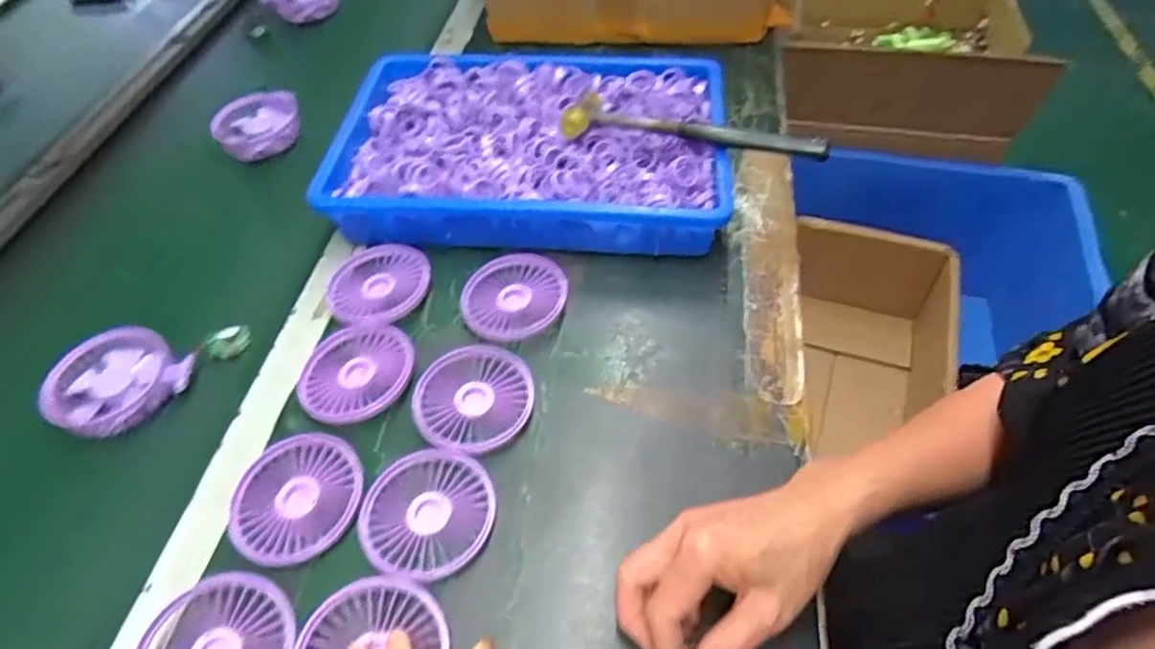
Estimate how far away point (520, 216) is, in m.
0.604
